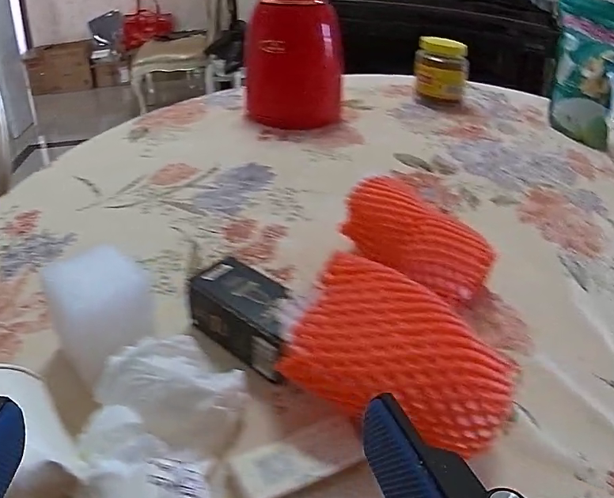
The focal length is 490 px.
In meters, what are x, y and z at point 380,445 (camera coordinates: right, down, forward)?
(0.019, 0.045, 0.106)

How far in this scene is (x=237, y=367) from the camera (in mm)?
298

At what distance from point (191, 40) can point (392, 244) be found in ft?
9.360

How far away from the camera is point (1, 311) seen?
0.319 metres

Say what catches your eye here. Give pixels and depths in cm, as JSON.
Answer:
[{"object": "white foam block", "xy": [100, 300], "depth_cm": 24.7}, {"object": "small dark carton", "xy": [239, 316], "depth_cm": 28.5}, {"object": "tipped white paper cup", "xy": [43, 442], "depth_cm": 18.3}, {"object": "red flask", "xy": [294, 43], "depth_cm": 59.1}]

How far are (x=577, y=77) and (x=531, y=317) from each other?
54.1cm

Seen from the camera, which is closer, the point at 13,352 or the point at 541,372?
the point at 13,352

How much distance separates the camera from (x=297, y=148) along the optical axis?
23.38 inches

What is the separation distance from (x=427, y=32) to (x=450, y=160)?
1920 millimetres

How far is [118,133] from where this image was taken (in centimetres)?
62.7

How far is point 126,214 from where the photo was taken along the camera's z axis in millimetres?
447

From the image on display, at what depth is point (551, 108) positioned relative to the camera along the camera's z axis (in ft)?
2.502

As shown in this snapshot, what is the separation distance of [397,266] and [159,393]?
19.8 centimetres

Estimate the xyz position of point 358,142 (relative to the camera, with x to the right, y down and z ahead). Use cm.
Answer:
(7.0, -13.7, 62.2)

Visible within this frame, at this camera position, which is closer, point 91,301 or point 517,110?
point 91,301

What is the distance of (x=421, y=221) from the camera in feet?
1.146

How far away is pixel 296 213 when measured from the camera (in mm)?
460

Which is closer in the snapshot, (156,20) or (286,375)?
(286,375)
